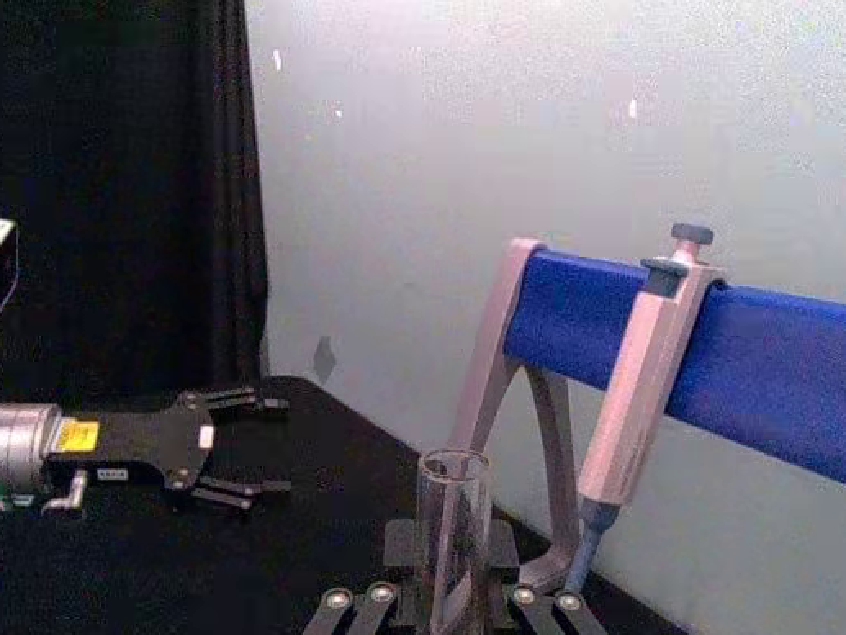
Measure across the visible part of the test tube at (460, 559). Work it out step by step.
Actual size ~ 1.6 cm
Opposite edges: (416, 559), (486, 559)
Size in the image = 486 - 416 = 70 px
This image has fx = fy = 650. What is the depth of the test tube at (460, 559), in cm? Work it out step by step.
Distance = focal length * actual size / size in the image = 650 * 1.6 / 70 = 14.9 cm
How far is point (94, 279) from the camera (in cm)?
94.6
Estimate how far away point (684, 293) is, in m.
0.288
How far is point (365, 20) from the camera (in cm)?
71.0
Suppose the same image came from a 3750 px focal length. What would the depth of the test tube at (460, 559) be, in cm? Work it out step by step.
Distance = focal length * actual size / size in the image = 3750 * 1.6 / 70 = 85.7 cm
